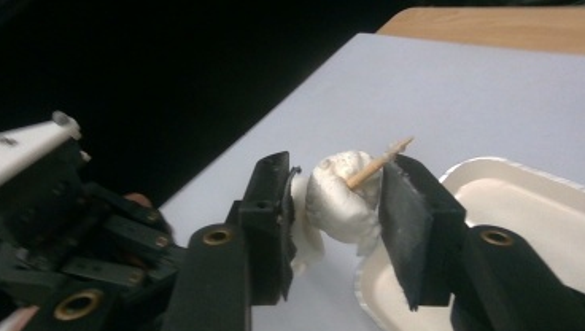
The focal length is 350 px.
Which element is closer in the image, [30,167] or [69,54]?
[30,167]

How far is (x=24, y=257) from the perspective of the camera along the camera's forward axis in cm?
17.9

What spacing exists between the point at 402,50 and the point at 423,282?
0.438 m

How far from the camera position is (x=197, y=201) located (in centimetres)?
48.2

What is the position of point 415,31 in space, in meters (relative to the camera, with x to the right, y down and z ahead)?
(0.185, -0.201, 0.509)

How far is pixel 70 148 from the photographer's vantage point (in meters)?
0.185

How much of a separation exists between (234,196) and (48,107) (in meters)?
0.716

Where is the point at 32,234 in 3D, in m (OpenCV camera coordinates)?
(-0.129, 0.034, 0.175)

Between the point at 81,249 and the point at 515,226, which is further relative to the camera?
the point at 515,226

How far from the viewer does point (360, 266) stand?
0.847 feet

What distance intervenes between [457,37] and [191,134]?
0.791 metres

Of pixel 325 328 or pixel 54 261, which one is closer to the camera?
pixel 54 261

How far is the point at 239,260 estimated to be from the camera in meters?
0.063

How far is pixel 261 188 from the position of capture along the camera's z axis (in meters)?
0.082

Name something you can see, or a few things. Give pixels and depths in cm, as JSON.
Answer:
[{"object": "marshmallow", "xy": [340, 204], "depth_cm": 9.4}]

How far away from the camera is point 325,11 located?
1099 mm

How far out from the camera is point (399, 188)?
0.086 meters

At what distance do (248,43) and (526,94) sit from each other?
0.843 m
